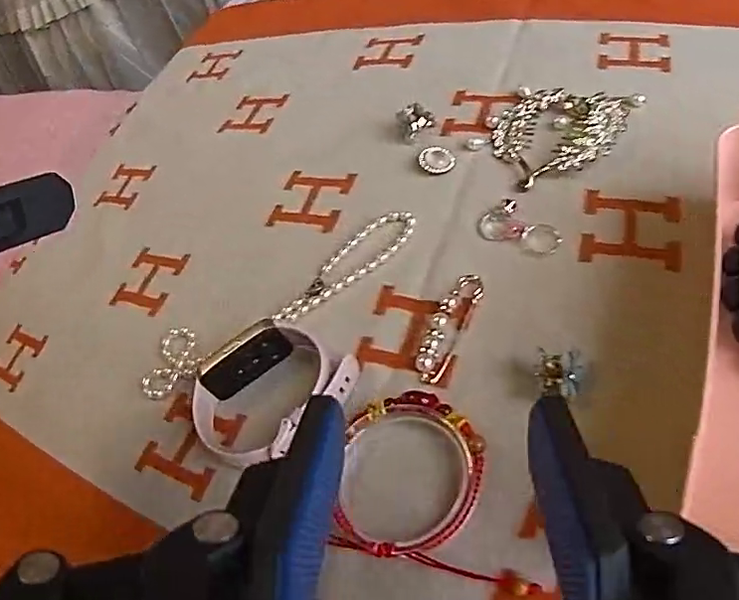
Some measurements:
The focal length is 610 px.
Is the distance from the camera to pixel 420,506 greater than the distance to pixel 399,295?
no
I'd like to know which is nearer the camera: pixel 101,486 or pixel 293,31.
pixel 101,486
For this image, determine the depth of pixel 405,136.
13.5 inches
